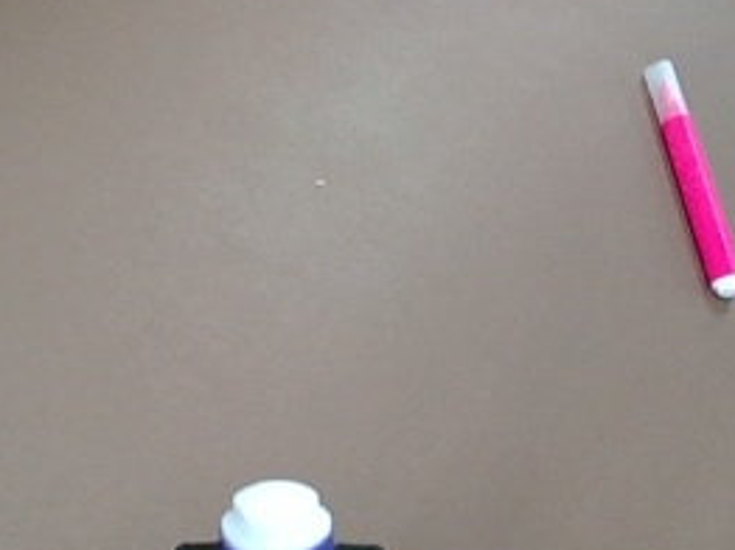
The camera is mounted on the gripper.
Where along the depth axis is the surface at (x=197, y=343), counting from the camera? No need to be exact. 383 mm
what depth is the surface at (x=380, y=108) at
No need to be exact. 476 mm
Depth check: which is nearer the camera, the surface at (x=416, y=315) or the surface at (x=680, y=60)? the surface at (x=416, y=315)
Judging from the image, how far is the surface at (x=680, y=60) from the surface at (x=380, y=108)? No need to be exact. 204 mm
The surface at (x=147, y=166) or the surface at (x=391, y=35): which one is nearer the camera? the surface at (x=147, y=166)
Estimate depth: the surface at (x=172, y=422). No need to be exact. 364 mm
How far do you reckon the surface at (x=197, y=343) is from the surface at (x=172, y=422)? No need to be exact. 31 mm
